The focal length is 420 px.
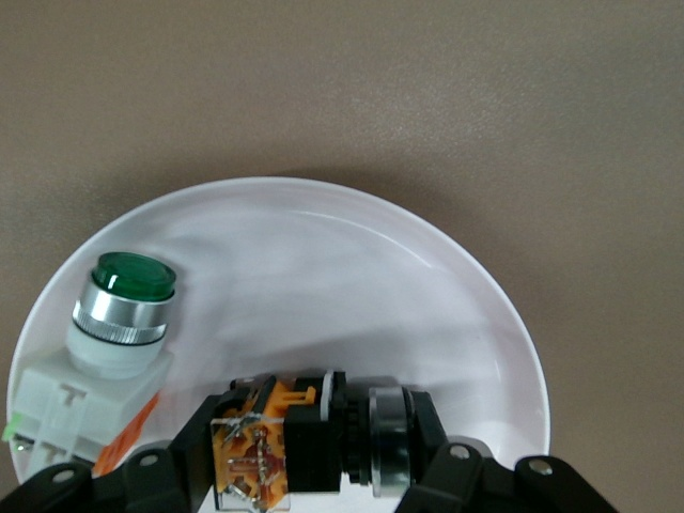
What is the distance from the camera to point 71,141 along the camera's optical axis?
0.138 metres

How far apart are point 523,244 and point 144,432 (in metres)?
0.157

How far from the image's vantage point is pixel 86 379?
121 millimetres

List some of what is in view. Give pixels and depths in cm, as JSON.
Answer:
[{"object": "orange switch", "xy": [320, 436], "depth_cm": 12.5}, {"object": "green-capped switch", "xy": [112, 337], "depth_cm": 12.0}]

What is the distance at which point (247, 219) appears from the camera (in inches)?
5.34

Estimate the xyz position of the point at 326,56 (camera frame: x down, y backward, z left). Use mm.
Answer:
(-65, -131, 6)

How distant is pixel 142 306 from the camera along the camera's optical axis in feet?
0.400

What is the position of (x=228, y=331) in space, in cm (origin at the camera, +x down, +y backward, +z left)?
(2.7, -15.0, 4.2)

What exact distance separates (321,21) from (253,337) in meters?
0.108

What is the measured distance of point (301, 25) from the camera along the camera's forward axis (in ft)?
0.425

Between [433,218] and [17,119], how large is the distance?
14.4 cm

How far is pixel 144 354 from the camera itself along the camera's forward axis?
129 mm

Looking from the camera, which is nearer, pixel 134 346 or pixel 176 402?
pixel 134 346

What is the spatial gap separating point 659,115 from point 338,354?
135 mm

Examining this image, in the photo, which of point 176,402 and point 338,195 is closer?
point 338,195

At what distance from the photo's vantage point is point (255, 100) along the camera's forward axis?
135 millimetres

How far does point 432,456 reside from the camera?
0.380 ft
